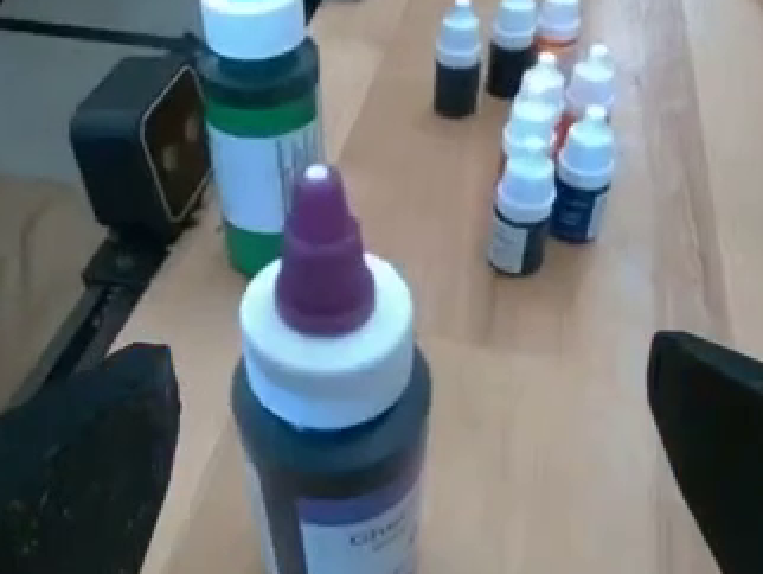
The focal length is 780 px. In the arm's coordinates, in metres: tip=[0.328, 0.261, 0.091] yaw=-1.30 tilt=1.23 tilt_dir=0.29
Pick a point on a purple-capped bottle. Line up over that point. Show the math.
Purple-capped bottle: pixel (330, 421)
Going straight down, the gripper lands at: (421, 470)
Gap right in the image: about -0.014 m
Gap up in the image: about 0.002 m
Image right, in the arm's axes = (cos(yaw), sin(yaw)) = (cos(-1.30), sin(-1.30)) = (0.267, -0.964)
Image up, in the arm's axes = (-sin(yaw), cos(yaw)) = (0.964, 0.267)
Move = gap right * image right + gap up * image up = -0.014 * (0.267, -0.964) + 0.002 * (0.964, 0.267) = (-0.002, 0.014) m
New position = tip + move = (0.328, 0.261) + (-0.002, 0.014) = (0.326, 0.275) m
Length of the move = sqrt((-0.002)^2 + 0.014^2) = 0.014 m
Already lined up (within 0.02 m)? 0.014 < 0.02, so yes
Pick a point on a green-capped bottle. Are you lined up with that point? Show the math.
Green-capped bottle: pixel (259, 81)
Going straight down, the gripper lands at: (421, 470)
Gap right in the image: about -0.035 m
Gap up in the image: about 0.114 m
Image right, in the arm's axes = (cos(yaw), sin(yaw)) = (cos(-1.30), sin(-1.30)) = (0.267, -0.964)
Image up, in the arm's axes = (-sin(yaw), cos(yaw)) = (0.964, 0.267)
Move = gap right * image right + gap up * image up = -0.035 * (0.267, -0.964) + 0.114 * (0.964, 0.267) = (0.101, 0.064) m
New position = tip + move = (0.328, 0.261) + (0.101, 0.064) = (0.429, 0.325) m
Length of the move = sqrt(0.101^2 + 0.064^2) = 0.120 m
Lined up (within 0.02 m)? 0.120 >= 0.02, so no
